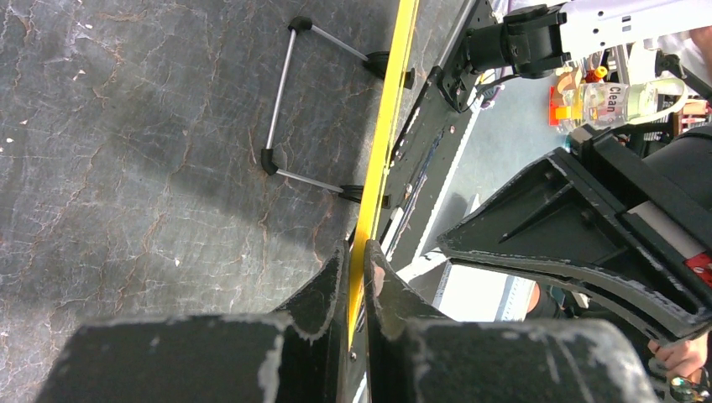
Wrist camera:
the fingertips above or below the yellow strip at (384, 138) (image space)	below
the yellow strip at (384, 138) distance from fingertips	4.7 centimetres
